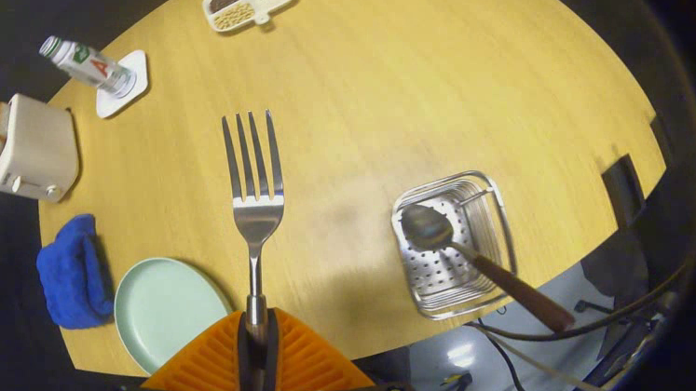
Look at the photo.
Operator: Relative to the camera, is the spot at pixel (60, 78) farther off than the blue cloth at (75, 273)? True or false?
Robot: true
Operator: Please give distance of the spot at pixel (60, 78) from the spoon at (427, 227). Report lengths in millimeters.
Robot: around 845 mm
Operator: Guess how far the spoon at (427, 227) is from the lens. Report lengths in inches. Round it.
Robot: around 10 in
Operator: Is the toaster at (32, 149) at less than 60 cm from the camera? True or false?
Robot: true
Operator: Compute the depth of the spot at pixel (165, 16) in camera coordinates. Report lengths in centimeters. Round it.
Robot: around 43 cm
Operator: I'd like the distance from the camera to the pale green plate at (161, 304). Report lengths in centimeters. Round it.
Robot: around 31 cm
